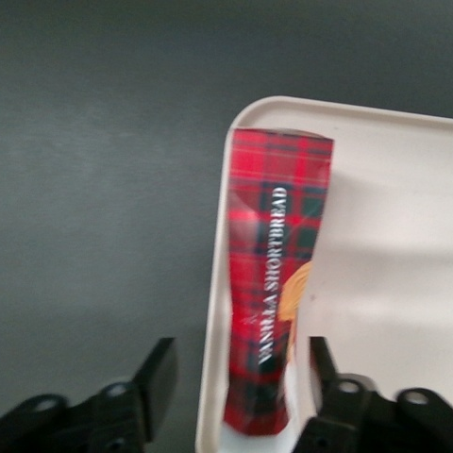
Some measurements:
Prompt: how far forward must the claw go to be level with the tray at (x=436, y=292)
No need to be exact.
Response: Approximately 9 centimetres.

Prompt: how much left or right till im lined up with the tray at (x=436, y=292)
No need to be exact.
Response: Something like 13 centimetres to the right.

